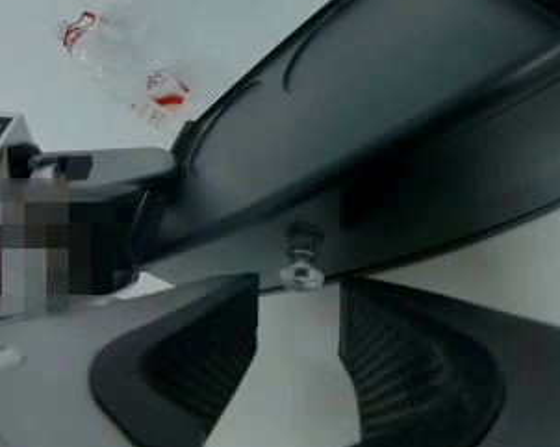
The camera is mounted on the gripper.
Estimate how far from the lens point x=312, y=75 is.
Roughly 112 mm from the viewpoint.

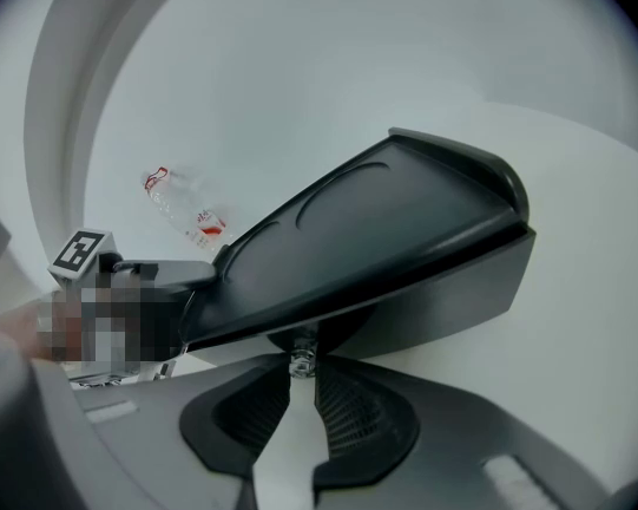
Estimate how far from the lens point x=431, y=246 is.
Roughly 70 mm from the viewpoint.

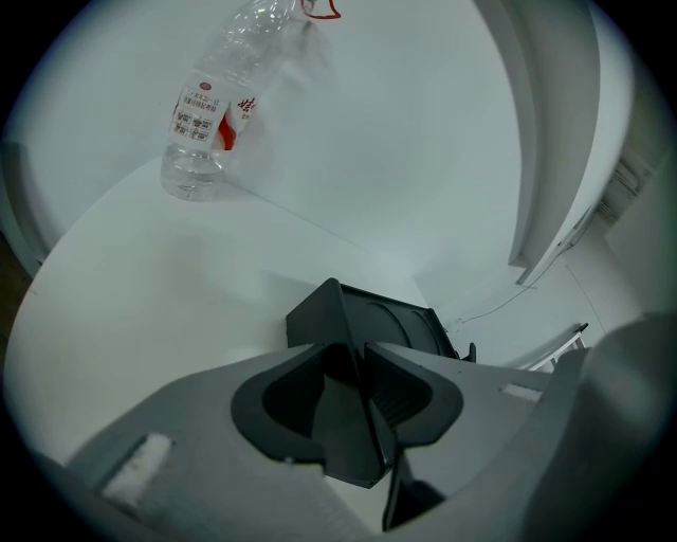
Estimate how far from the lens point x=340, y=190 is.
Roughly 279 mm from the viewpoint.

